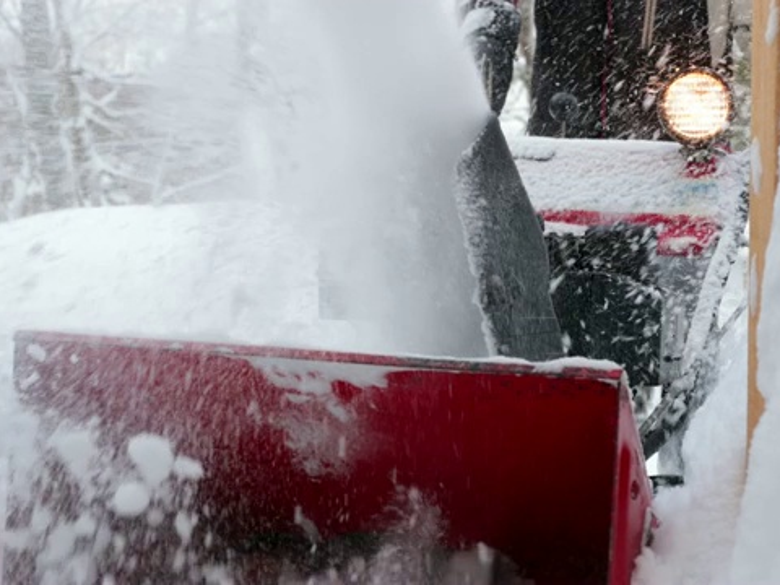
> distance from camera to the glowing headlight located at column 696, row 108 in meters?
2.60
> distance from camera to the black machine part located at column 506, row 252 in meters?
2.43
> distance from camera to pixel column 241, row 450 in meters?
2.05
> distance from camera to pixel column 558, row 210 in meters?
2.69
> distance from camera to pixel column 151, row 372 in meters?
2.02
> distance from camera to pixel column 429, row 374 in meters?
1.95
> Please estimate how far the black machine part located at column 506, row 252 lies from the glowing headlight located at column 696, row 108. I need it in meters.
0.42
